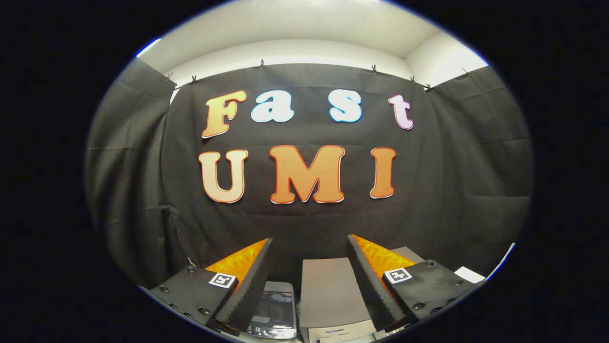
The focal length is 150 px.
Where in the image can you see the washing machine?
(330, 290)

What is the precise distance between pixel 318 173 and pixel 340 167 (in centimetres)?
10.6

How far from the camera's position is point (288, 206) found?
0.69 metres

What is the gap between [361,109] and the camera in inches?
27.38

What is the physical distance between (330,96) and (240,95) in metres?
0.49

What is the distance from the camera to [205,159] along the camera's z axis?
67.8cm

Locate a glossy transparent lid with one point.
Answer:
(276, 305)

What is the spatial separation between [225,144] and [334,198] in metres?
0.62

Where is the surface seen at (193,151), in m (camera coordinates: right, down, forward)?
(-0.657, -0.147, 0.678)

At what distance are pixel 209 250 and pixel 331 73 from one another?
1434mm

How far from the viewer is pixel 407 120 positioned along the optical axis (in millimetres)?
710

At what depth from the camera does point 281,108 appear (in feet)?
2.24

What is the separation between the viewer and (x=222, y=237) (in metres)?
0.69

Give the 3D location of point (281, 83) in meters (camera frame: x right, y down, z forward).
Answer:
(-0.148, -0.571, 0.686)

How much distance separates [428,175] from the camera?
0.71 metres

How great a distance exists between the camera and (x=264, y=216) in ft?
2.27
